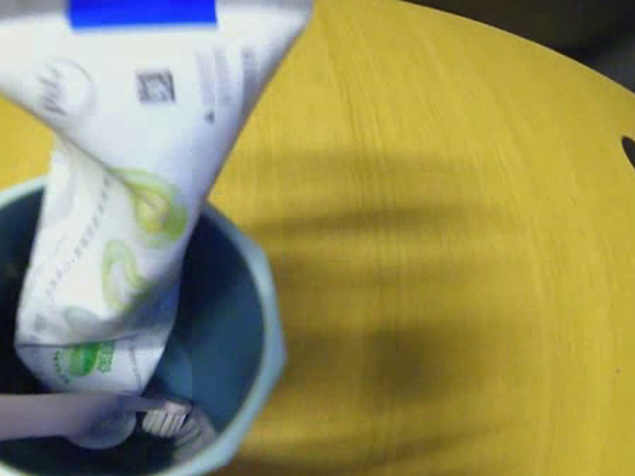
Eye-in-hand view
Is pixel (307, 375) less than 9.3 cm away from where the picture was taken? no
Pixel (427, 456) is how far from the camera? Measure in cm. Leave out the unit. 18.6
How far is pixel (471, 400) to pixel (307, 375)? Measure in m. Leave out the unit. 0.088
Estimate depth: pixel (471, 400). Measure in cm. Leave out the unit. 20.3
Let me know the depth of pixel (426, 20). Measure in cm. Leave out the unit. 35.6
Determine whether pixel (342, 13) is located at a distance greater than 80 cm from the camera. no
